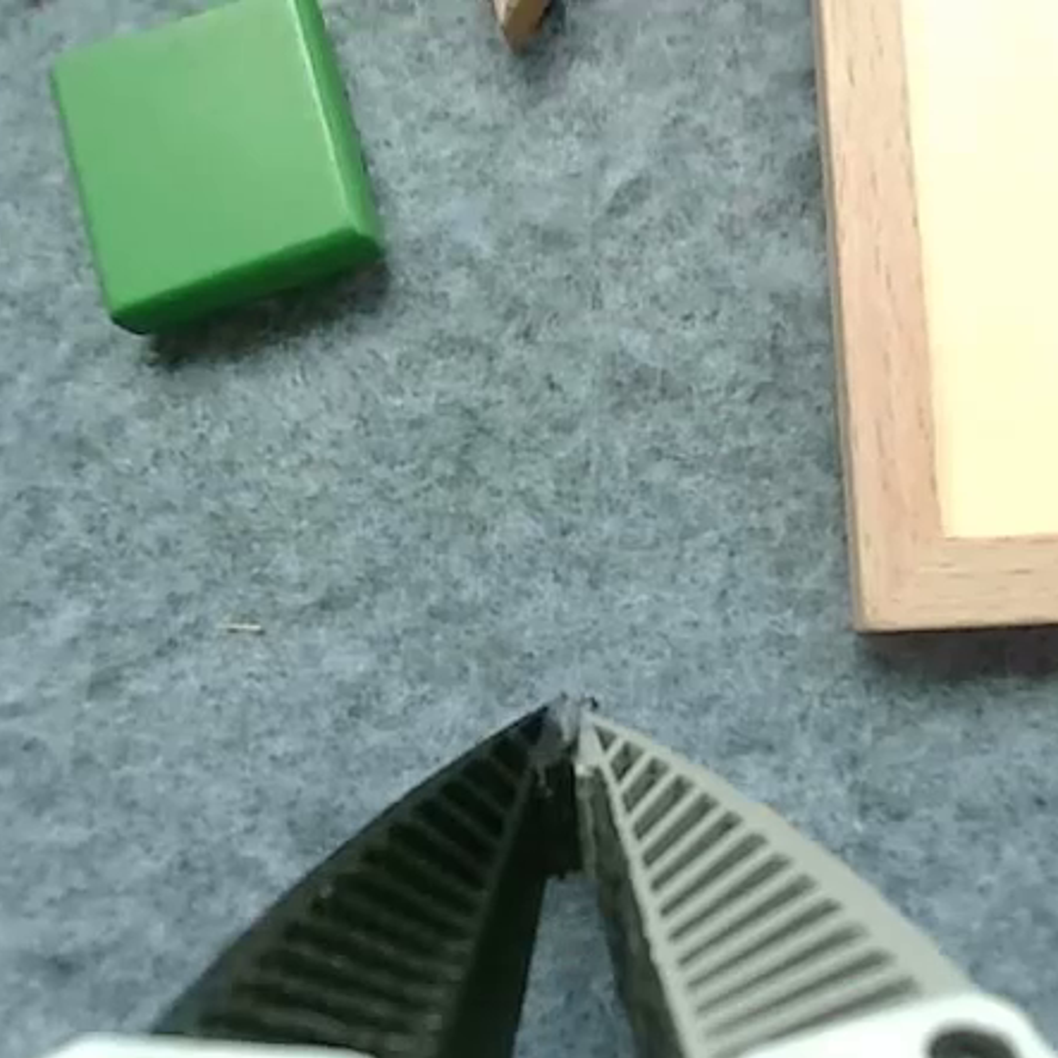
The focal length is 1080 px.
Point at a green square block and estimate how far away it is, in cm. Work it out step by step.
Location: (211, 137)
Opposite edges: (81, 198), (352, 121)
Apparent span = √((352 - 81)² + (198 - 121)²) = 282 px
Actual span ≈ 3.5 cm
Depth = focal length × actual span / apparent span = 1080 × 3.5 / 282 = 13.4 cm
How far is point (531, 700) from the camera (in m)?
0.135
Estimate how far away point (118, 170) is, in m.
0.135
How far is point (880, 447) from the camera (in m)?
0.124
